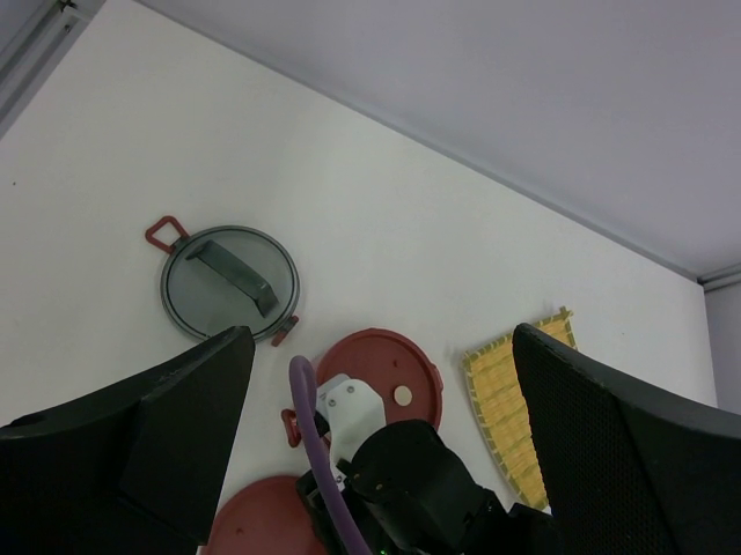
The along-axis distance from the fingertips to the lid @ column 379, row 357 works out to 16.7 centimeters.
